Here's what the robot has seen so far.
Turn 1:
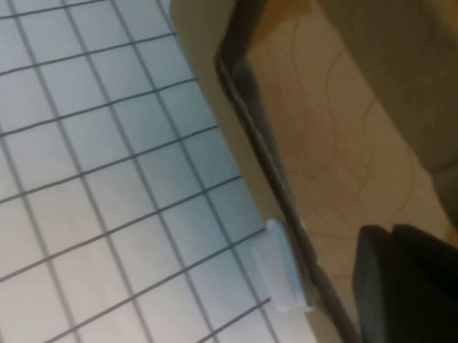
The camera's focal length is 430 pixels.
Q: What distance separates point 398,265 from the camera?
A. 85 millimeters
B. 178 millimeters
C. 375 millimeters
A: A. 85 millimeters
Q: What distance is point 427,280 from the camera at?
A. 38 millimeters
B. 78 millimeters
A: B. 78 millimeters
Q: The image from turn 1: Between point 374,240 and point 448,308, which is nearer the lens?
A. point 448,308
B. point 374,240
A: A. point 448,308
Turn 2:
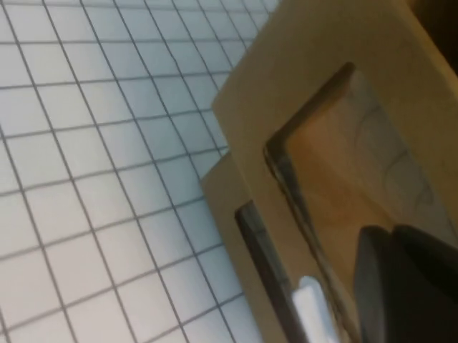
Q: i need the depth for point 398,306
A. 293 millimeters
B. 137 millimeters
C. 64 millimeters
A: C. 64 millimeters
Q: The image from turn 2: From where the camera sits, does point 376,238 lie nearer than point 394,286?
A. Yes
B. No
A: B. No
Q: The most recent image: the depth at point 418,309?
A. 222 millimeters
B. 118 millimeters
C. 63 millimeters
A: C. 63 millimeters
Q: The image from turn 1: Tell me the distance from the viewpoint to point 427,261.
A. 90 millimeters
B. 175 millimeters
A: A. 90 millimeters
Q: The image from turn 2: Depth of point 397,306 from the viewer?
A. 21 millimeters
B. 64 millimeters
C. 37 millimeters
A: B. 64 millimeters
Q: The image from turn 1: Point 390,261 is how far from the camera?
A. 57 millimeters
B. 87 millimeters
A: B. 87 millimeters
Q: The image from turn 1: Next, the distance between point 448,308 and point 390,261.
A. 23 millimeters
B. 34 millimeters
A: A. 23 millimeters
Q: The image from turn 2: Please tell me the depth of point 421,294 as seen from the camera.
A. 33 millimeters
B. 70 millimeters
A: B. 70 millimeters
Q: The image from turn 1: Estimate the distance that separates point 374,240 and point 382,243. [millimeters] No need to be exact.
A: 3 millimeters
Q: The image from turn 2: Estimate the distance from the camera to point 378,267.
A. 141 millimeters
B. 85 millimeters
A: B. 85 millimeters
